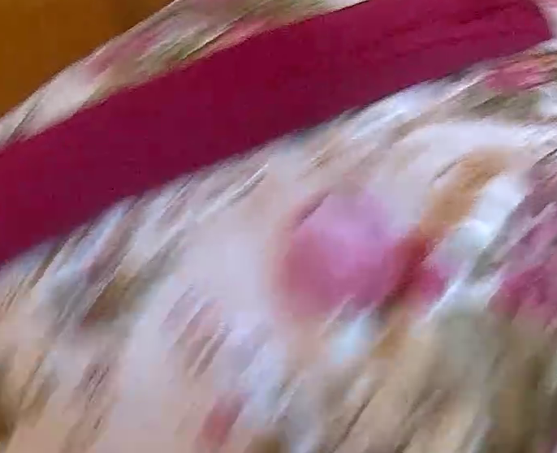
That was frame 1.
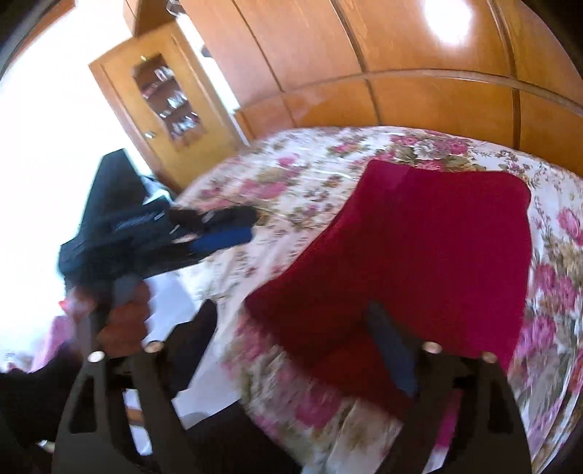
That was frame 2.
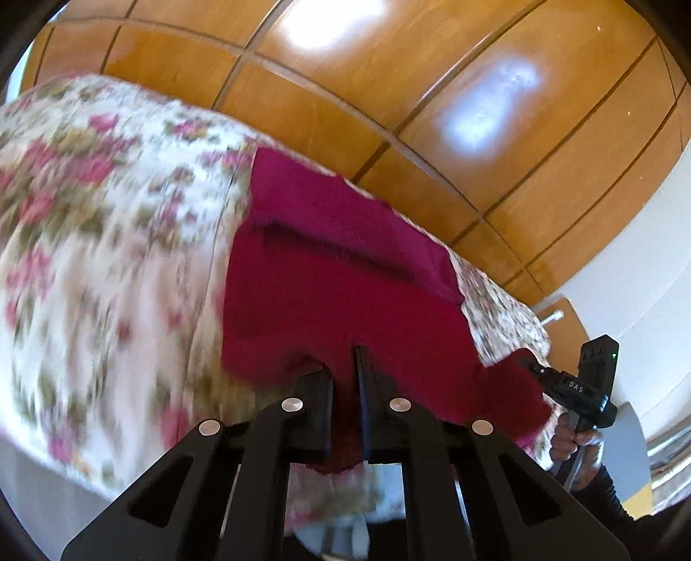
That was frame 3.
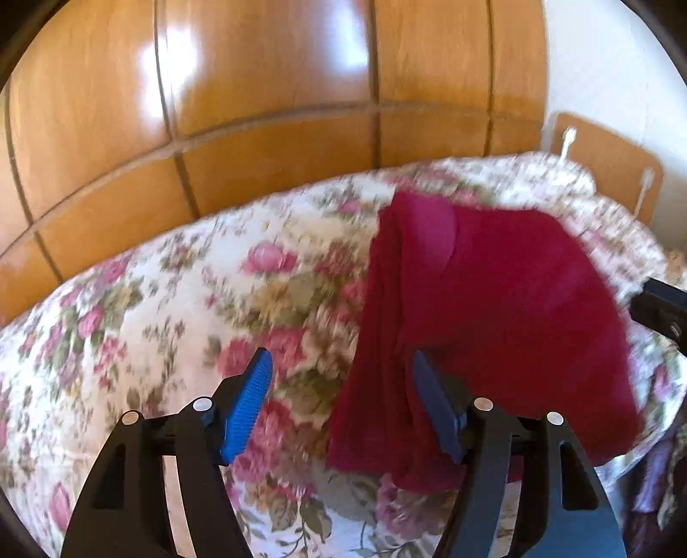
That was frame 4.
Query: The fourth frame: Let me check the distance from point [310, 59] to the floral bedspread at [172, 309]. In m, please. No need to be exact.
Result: Approx. 0.46 m.
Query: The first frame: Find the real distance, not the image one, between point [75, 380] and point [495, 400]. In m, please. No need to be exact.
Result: Approx. 0.17 m.
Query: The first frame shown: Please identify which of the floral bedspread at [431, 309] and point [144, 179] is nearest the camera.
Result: The floral bedspread at [431, 309].
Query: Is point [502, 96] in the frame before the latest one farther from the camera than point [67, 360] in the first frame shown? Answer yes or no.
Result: Yes.
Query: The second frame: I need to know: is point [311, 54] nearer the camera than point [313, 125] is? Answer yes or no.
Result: Yes.
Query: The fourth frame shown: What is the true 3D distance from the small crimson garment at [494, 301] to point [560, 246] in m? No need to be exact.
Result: Approx. 0.11 m.
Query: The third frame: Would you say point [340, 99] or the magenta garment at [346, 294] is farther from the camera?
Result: Point [340, 99].
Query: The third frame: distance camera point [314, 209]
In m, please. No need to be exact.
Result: Approx. 0.32 m.
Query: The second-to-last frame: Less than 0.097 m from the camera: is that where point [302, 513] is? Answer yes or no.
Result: No.
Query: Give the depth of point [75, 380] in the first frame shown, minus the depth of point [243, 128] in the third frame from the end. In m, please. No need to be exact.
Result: -0.88 m.
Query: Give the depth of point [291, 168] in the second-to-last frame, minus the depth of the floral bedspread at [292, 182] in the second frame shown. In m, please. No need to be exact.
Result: -0.10 m.
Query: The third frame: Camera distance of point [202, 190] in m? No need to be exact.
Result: Approx. 0.26 m.
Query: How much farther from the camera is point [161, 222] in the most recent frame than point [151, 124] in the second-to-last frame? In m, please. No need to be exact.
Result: 0.16 m.
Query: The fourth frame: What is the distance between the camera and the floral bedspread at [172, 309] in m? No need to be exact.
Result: Approx. 0.24 m.
